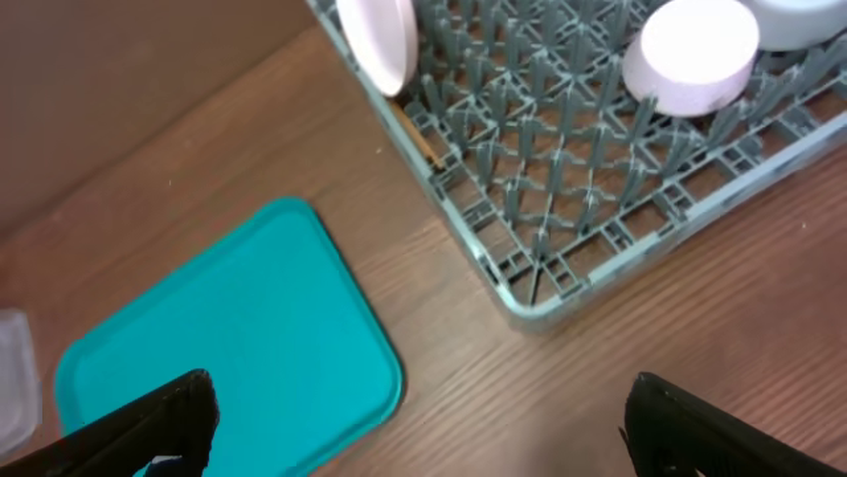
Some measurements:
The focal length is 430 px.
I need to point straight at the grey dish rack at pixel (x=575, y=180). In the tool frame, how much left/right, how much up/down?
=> Move the gripper 17.0 cm right and 7.0 cm down.
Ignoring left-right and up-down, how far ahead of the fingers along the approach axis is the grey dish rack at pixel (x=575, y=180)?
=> 38.9 cm in the pointing direction.
